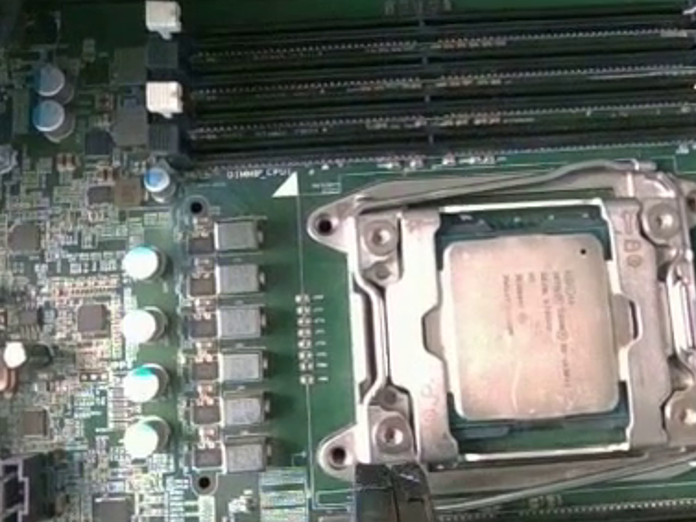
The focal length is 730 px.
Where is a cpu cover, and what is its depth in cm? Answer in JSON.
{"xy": [639, 294], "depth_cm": 17.4}
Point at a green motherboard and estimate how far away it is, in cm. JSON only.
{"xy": [89, 294], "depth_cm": 18.0}
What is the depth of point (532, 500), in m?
0.17
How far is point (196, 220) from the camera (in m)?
0.18
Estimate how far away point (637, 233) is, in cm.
17.6
